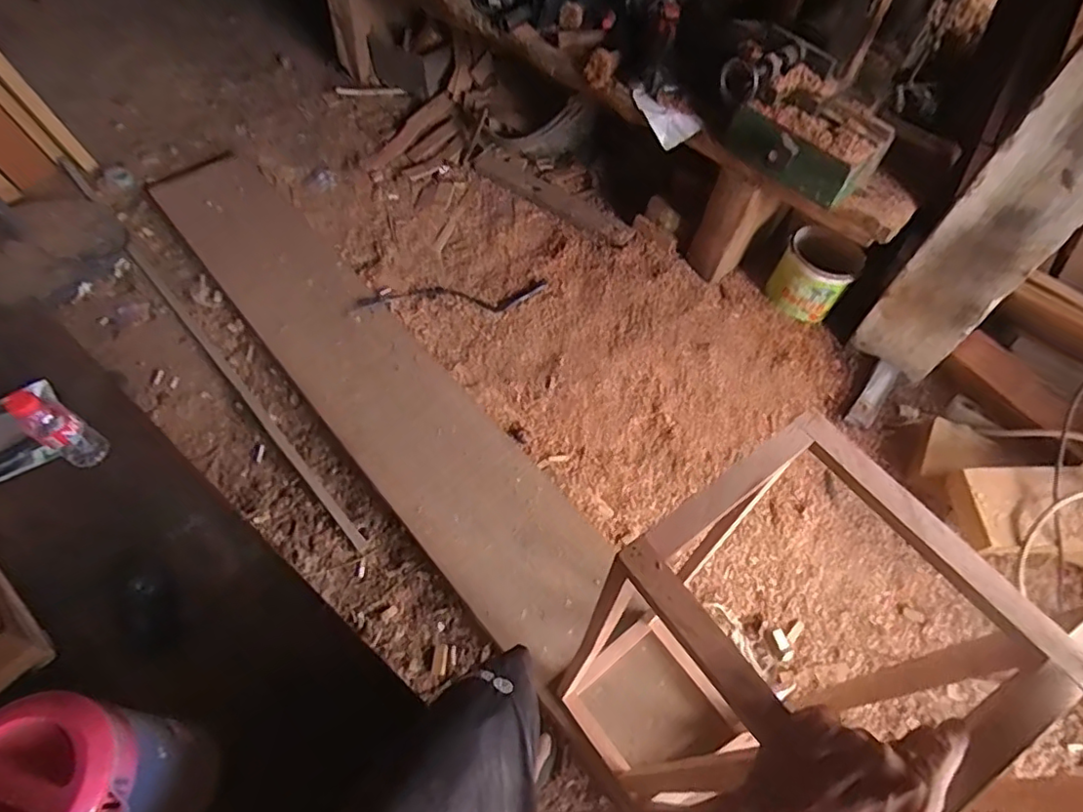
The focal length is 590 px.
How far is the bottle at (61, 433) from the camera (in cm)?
78.0
